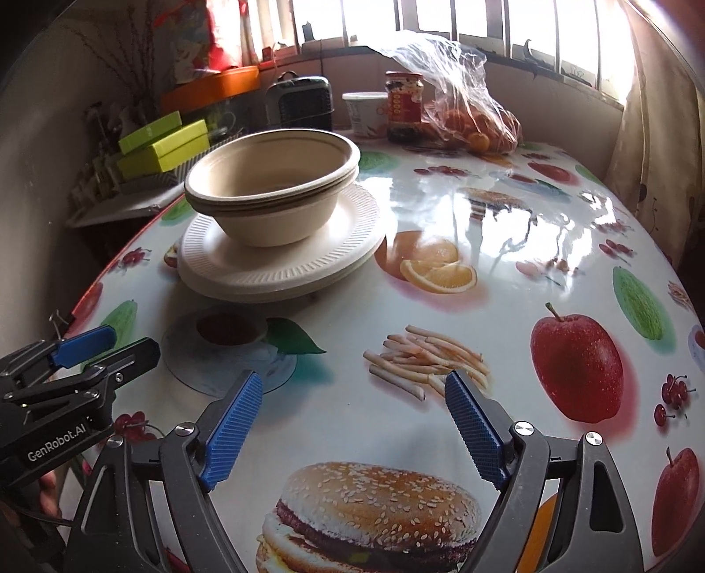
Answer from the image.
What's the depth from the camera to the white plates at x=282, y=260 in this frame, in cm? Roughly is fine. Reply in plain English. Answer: Looking through the camera, the white plates at x=282, y=260 is about 19 cm away.
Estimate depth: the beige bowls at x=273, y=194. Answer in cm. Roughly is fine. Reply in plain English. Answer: In this image, the depth of the beige bowls at x=273, y=194 is roughly 14 cm.
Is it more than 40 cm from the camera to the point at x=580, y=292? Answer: No.
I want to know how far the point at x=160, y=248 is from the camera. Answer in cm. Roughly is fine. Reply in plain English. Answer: From the viewpoint of this photo, the point at x=160, y=248 is 26 cm away.
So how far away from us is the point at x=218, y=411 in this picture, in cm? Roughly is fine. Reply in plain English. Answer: The point at x=218, y=411 has a depth from the camera of 8 cm.
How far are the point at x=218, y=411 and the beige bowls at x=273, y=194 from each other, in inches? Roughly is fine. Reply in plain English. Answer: The Euclidean distance from the point at x=218, y=411 to the beige bowls at x=273, y=194 measures 4 in.
